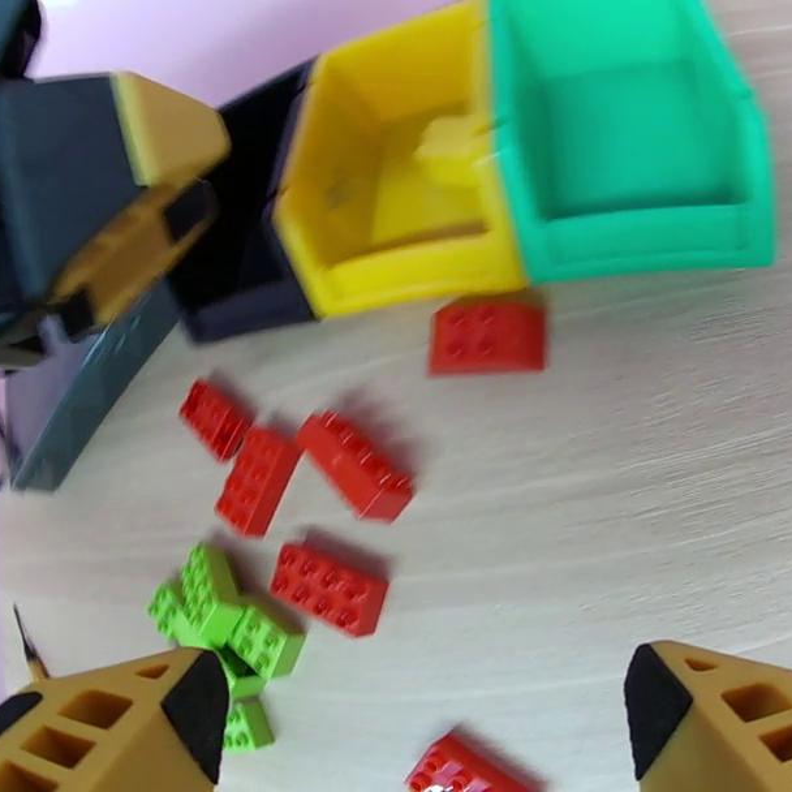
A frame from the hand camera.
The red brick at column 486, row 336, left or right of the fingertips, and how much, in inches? 1.2 to the right
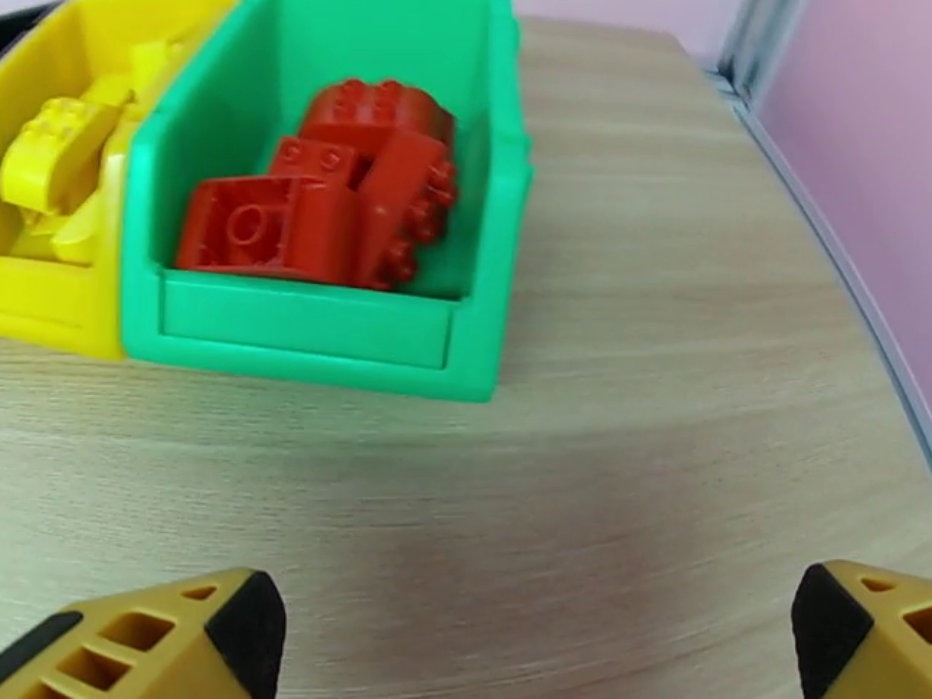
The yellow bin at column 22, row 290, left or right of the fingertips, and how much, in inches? 6.6 to the left
